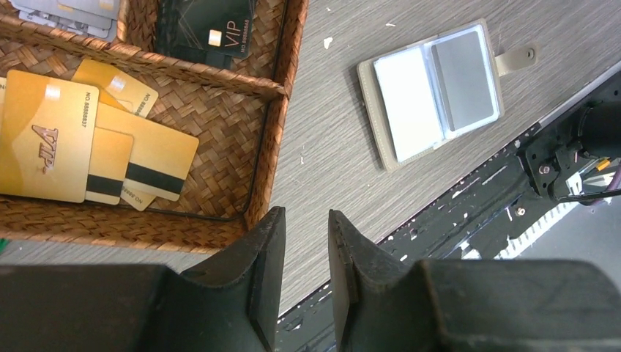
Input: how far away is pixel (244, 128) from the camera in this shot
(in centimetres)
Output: The depth is 26.5 centimetres.
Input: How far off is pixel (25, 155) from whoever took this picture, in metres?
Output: 0.219 metres, roughly.
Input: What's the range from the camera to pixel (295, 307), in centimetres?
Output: Roughly 30.6 centimetres from the viewpoint.
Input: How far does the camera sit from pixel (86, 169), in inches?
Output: Somewhere near 9.1 inches.
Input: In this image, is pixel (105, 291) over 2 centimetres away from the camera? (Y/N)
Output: Y.
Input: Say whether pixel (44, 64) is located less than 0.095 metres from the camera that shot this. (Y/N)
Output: N.
